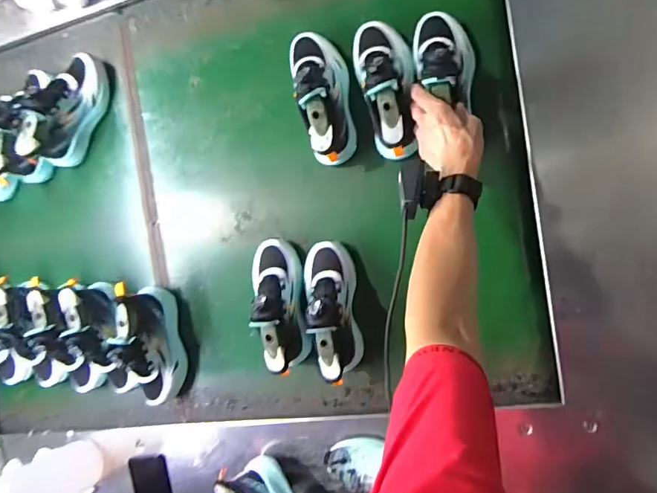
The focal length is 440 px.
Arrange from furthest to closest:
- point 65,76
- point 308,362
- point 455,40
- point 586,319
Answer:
point 65,76 > point 308,362 > point 455,40 > point 586,319

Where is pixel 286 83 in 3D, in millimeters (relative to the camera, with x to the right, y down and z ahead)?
(-72, -280, 782)

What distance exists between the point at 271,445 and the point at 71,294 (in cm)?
46.3

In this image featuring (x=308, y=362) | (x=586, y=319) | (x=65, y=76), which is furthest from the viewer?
(x=65, y=76)

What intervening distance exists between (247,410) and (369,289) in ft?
1.056

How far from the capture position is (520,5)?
2.099 feet

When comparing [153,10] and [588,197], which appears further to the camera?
[153,10]

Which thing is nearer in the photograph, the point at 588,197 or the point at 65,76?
the point at 588,197

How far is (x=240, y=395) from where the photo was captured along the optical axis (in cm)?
79.6

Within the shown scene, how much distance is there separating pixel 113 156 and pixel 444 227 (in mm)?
729

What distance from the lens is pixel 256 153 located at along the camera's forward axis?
0.809m

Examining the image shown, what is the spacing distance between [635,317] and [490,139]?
0.330 metres

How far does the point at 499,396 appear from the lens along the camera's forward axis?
658 millimetres

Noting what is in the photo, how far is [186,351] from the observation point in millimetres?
823

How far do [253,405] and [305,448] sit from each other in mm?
123

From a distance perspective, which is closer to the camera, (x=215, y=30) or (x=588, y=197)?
(x=588, y=197)

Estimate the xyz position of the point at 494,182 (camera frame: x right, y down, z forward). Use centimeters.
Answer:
(26.0, -9.8, 68.5)

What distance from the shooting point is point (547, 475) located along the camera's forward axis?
1.980ft

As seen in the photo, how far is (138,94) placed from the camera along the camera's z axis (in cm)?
85.2

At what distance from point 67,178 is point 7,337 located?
341 millimetres

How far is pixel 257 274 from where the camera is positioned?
0.754 meters

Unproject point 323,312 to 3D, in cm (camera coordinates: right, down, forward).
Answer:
(-0.7, 9.9, 64.2)

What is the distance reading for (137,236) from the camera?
92.7cm
